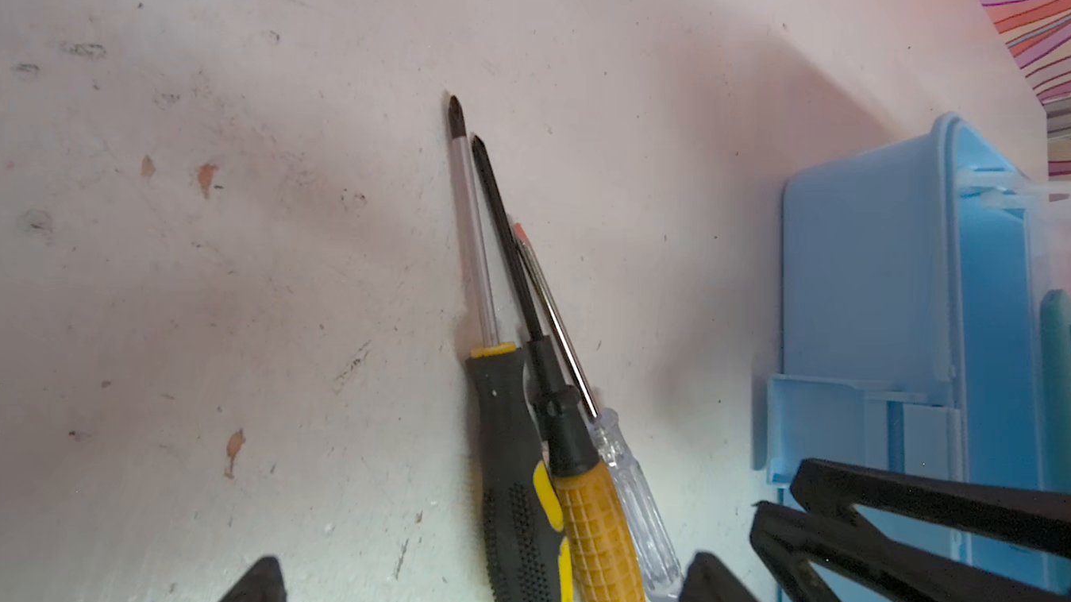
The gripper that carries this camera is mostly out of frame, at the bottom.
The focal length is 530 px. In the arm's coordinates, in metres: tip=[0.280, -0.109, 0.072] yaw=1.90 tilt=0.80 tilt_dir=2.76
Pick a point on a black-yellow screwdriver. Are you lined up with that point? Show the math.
Black-yellow screwdriver: at (525, 542)
Where the gripper would land if lowered vertically: (346, 507)
Error right in the image ≈ 0.044 m
Error up in the image ≈ -0.011 m
Image right, in the arm's axes = (cos(yaw), sin(yaw)) = (cos(1.90), sin(1.90)) = (-0.323, 0.946)
Image up, in the arm's axes = (-sin(yaw), cos(yaw)) = (-0.946, -0.323)
Move = error right × image right + error up × image up = 0.044 × (-0.323, 0.946) + (-0.011) × (-0.946, -0.323) = (-0.004, 0.045) m
Target = tip + move = (0.280, -0.109) + (-0.004, 0.045) = (0.276, -0.064) m
Distance to move = √((-0.004)² + 0.045²) = 0.045 m
Lined up (within 0.02 m)? 0.045 ≥ 0.02, so no
